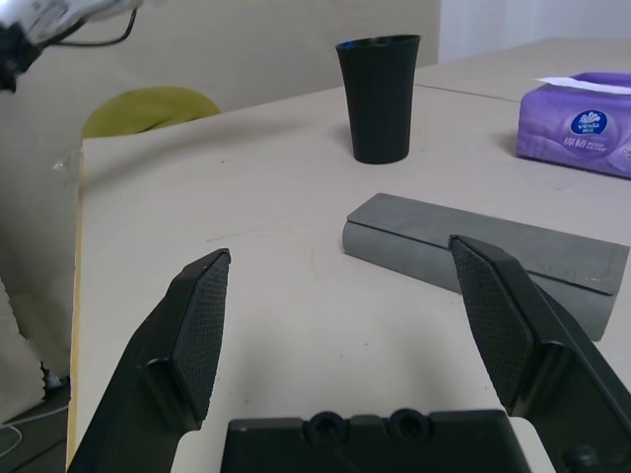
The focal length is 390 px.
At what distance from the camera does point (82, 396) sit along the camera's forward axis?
0.201m

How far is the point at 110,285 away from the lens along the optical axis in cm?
28.4

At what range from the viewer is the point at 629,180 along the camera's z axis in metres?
0.321

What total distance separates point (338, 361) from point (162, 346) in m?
0.132

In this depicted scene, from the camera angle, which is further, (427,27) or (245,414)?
(427,27)

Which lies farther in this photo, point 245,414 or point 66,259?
point 66,259

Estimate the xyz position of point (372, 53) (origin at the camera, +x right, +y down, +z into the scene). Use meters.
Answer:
(0.056, -0.168, 0.353)

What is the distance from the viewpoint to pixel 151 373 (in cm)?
8.0

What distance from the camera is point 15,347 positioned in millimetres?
967

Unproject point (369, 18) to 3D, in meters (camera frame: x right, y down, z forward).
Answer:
(0.184, -0.685, 1.206)

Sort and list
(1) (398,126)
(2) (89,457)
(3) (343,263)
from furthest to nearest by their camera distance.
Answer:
(1) (398,126) > (3) (343,263) > (2) (89,457)

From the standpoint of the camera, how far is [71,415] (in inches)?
7.60

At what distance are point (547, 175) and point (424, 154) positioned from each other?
12.8cm

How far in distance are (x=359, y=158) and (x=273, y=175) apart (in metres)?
0.098

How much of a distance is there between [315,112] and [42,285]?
88.7 centimetres

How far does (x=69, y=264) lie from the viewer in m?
1.040

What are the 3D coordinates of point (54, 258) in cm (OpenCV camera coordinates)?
(-68.1, 6.1, 101.7)

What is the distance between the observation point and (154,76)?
3.200 ft

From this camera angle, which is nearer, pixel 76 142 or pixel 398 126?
pixel 398 126

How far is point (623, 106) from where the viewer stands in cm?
30.4

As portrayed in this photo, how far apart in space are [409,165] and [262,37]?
840mm

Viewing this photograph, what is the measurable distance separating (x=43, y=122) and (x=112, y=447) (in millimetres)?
1072

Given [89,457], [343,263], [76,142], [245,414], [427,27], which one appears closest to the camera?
[89,457]
